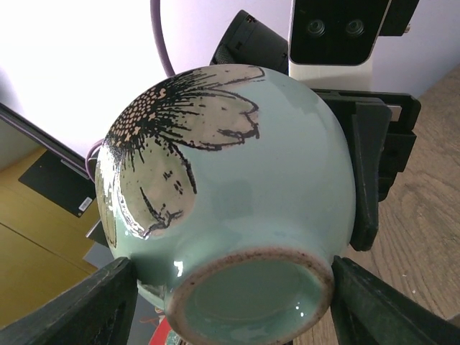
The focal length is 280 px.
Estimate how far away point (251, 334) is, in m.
0.095
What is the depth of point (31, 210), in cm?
330.3
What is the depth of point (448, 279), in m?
0.327
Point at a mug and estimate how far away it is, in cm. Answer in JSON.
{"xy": [226, 180], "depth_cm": 8.2}
